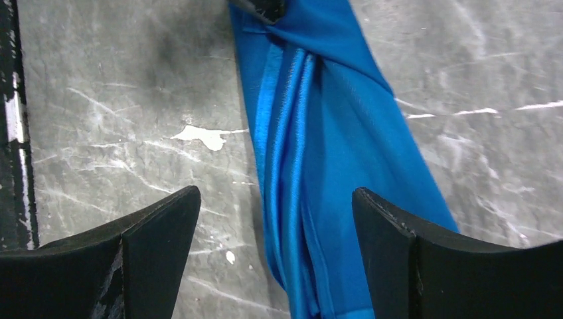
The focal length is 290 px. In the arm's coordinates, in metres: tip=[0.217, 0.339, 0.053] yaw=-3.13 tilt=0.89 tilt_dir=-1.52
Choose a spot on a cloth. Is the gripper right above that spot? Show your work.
Cloth: at (334, 145)
Going straight down, the gripper lands at: (278, 190)
Gap right in the image ≈ 0.034 m
Gap up in the image ≈ 0.028 m
Image right, in the arm's axes = (cos(yaw), sin(yaw)) = (cos(-3.13), sin(-3.13)) = (-1.000, -0.012)
Image up, in the arm's axes = (-sin(yaw), cos(yaw)) = (0.012, -1.000)
Move = gap right · image right + gap up · image up = 0.034 · (-1.000, -0.012) + 0.028 · (0.012, -1.000) = (-0.034, -0.028) m
New position = tip + move = (0.217, 0.339) + (-0.034, -0.028) = (0.183, 0.311) m
Length of the move = √((-0.034)² + (-0.028)²) = 0.044 m
Lined up (within 0.02 m)? 0.044 ≥ 0.02, so no
